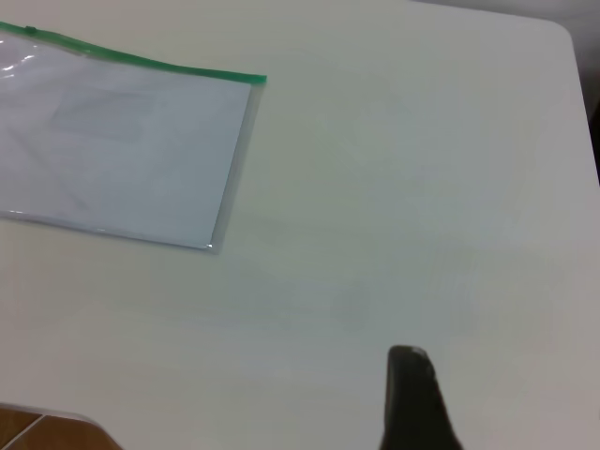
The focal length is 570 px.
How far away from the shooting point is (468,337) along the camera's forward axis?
495 millimetres

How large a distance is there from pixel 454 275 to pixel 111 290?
0.308m

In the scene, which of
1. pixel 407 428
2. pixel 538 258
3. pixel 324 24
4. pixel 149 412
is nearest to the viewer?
pixel 407 428

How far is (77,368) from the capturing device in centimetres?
46.1

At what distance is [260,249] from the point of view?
52.8 cm

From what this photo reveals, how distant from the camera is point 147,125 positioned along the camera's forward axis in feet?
1.953

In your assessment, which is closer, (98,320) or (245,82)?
(98,320)

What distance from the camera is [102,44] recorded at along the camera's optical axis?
0.656 m

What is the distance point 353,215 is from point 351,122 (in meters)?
0.120

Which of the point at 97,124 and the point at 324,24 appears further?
the point at 324,24

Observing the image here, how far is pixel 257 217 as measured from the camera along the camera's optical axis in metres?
0.546

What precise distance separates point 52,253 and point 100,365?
11.7cm

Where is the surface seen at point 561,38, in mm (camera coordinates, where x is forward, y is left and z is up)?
(710, -328, 236)

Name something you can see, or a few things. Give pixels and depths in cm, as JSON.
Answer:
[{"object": "bag", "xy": [122, 150], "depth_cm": 57.6}]

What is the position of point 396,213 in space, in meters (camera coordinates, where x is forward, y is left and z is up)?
(0.559, -0.099, 0.016)

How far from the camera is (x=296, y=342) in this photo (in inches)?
19.02

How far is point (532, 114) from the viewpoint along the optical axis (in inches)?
25.19

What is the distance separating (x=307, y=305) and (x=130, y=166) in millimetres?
226
